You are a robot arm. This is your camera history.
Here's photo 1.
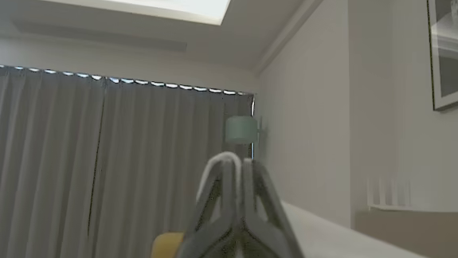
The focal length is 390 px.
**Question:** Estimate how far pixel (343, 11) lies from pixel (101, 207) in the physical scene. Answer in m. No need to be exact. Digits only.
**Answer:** 2.7

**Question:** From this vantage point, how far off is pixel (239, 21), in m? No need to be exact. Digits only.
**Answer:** 3.2

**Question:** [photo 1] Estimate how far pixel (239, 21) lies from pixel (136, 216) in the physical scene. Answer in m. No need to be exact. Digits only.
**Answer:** 2.0

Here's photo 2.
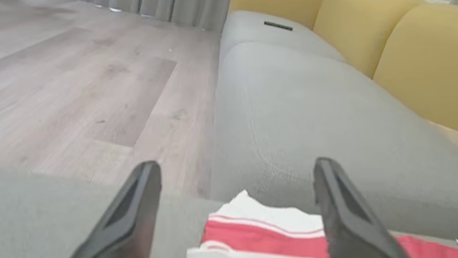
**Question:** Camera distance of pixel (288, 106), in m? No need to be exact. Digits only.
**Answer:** 0.9

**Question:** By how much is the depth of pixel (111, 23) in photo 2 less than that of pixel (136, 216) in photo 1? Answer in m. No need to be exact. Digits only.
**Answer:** 0.6

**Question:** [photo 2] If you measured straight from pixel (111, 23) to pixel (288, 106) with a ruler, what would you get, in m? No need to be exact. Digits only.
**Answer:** 2.5

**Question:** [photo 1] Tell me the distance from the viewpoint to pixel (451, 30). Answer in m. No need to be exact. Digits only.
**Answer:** 1.7

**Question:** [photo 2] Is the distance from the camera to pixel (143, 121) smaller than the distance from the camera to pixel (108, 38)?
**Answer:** yes

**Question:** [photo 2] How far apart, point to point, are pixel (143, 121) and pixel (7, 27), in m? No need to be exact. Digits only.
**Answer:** 1.3

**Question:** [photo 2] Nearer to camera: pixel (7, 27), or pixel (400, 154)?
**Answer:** pixel (400, 154)

